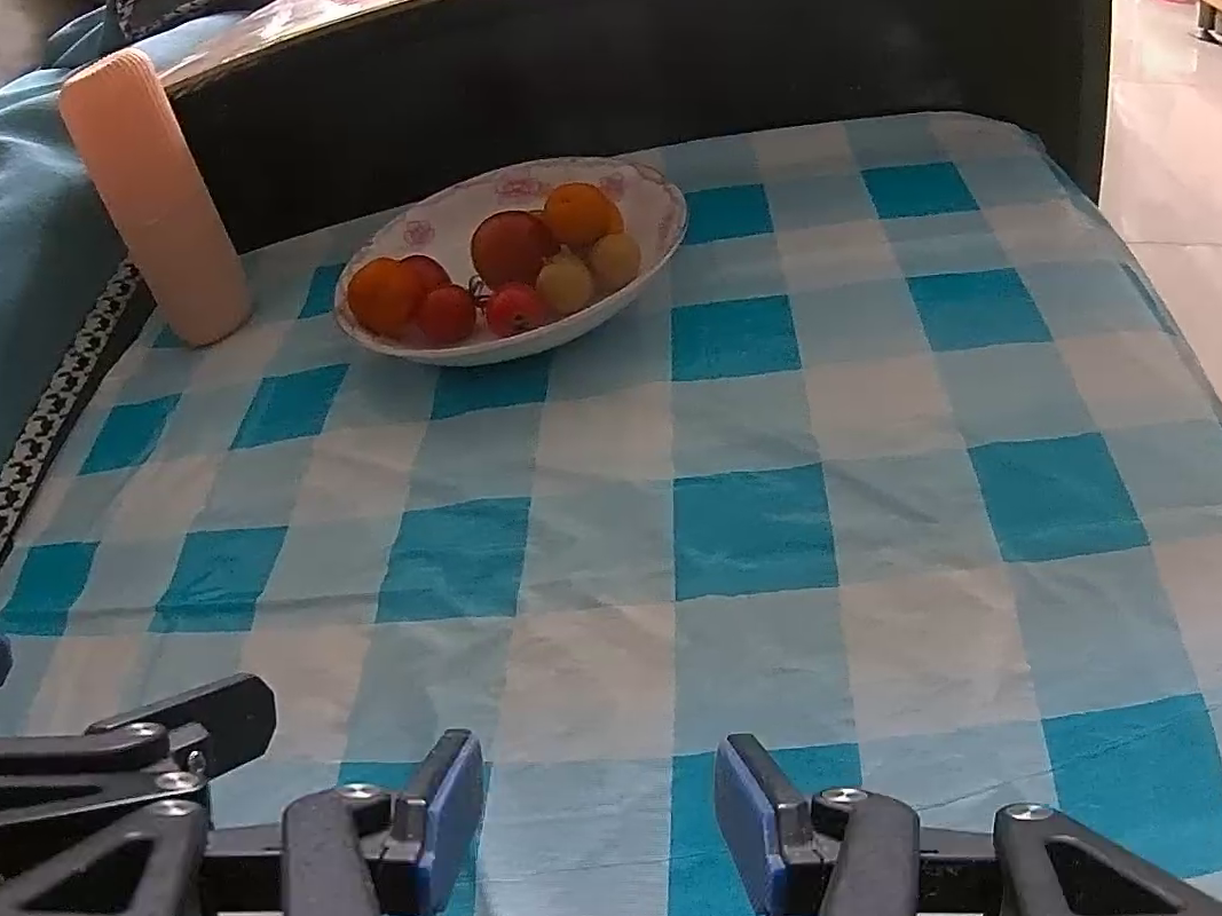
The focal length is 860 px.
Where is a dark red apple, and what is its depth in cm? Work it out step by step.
Position in the image: (510, 247)
Edge pixels: (470, 251), (554, 246)
Span in the image = sqrt((554 - 470)^2 + (251 - 246)^2) = 84 px
Real span: about 4.0 cm
Depth = focal length * real span / span in the image = 860 * 4.0 / 84 = 41.0 cm
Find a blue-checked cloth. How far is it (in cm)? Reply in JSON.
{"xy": [706, 505], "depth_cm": 30.0}
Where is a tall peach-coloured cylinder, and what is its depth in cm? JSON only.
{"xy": [155, 199], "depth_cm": 39.0}
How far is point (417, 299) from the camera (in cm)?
38.1
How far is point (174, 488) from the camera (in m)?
0.381
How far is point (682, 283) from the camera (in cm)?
39.2
